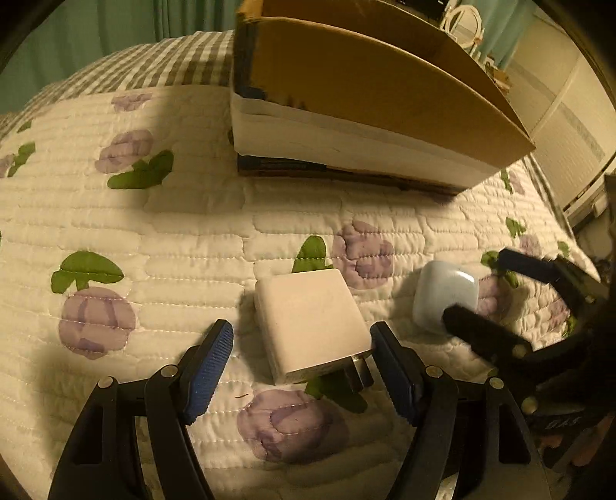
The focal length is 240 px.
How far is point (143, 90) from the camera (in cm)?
14.5
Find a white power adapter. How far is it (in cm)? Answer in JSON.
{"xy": [313, 327], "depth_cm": 10.2}
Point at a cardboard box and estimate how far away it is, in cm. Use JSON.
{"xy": [351, 85], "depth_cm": 7.6}
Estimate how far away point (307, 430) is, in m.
0.09
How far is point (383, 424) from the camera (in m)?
0.10
